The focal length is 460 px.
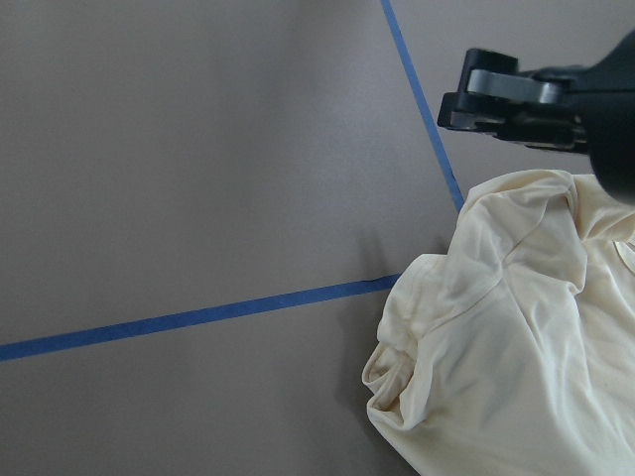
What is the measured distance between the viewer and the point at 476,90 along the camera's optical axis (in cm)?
17.3

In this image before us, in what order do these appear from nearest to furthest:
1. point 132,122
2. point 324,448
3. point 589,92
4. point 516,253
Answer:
point 589,92, point 324,448, point 516,253, point 132,122

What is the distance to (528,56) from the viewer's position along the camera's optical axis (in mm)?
475

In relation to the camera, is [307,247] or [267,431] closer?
[267,431]

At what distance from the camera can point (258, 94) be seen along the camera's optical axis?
1.291 feet

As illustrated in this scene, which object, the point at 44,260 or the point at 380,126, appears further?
the point at 380,126

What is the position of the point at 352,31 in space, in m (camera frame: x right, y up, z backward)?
(0.033, 0.200, -0.440)

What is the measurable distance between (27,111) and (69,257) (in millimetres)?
125

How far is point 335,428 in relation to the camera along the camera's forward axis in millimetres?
308

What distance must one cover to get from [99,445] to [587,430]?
0.315 metres

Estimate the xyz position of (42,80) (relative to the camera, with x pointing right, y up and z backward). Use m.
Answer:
(-0.216, 0.125, -0.360)

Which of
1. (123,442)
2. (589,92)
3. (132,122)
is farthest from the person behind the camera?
(132,122)

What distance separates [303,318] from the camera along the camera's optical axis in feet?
1.085

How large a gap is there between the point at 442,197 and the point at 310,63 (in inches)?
6.63

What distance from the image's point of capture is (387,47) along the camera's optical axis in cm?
44.1

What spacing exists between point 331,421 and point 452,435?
0.261ft

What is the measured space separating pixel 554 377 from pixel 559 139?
20.0 cm

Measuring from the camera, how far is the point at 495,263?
315 millimetres

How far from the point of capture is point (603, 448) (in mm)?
306

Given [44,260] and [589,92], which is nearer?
[589,92]

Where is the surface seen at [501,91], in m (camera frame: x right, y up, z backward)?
(0.068, 0.055, -0.171)

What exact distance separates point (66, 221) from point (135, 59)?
0.152m

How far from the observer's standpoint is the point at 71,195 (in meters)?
0.331
